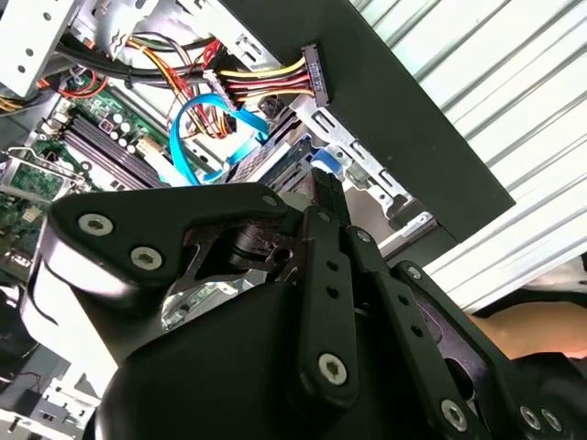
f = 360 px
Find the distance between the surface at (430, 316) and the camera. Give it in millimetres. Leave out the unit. 110
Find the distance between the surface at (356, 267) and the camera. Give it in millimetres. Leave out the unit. 113
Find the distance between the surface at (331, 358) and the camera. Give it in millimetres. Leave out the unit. 67
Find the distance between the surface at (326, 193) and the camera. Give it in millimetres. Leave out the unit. 152
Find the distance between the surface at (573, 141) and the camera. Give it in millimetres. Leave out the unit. 346
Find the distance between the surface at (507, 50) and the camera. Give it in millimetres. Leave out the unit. 307
